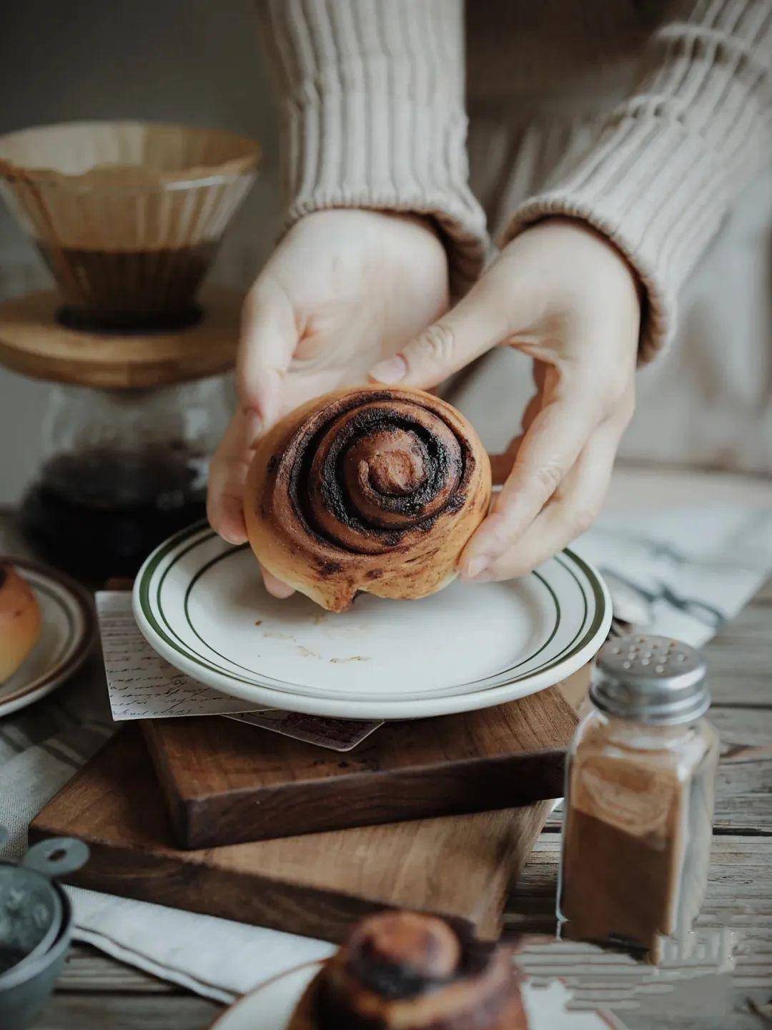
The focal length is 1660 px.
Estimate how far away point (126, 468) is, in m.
0.845
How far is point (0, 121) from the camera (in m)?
1.089
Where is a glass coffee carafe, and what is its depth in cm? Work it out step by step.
Location: (121, 473)
Endpoints: (40, 553), (217, 376)
Size in pixels = sqrt((217 - 40)**2 + (553 - 376)**2) = 250 px
Physical size ~ 12.9 cm
Depth = focal length * physical size / size in pixels = 1660 * 12.9 / 250 = 85.7 cm
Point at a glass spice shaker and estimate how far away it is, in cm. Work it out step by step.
Location: (638, 800)
Endpoints: (622, 945), (657, 639)
Size in pixels = sqrt((657 - 622)**2 + (945 - 639)**2) = 308 px
Physical size ~ 10.2 cm
Depth = focal length * physical size / size in pixels = 1660 * 10.2 / 308 = 55.0 cm
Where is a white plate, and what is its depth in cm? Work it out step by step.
Location: (364, 639)
Endpoints: (138, 622), (595, 647)
Size in pixels = sqrt((595 - 138)**2 + (647 - 622)**2) = 458 px
Physical size ~ 18.0 cm
Depth = focal length * physical size / size in pixels = 1660 * 18.0 / 458 = 65.2 cm
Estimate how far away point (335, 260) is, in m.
0.752
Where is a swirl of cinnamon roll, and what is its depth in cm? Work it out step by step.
Location: (365, 496)
Endpoints: (248, 533), (487, 456)
Size in pixels = sqrt((487 - 248)**2 + (533 - 456)**2) = 251 px
Physical size ~ 9.7 cm
Depth = focal length * physical size / size in pixels = 1660 * 9.7 / 251 = 64.2 cm
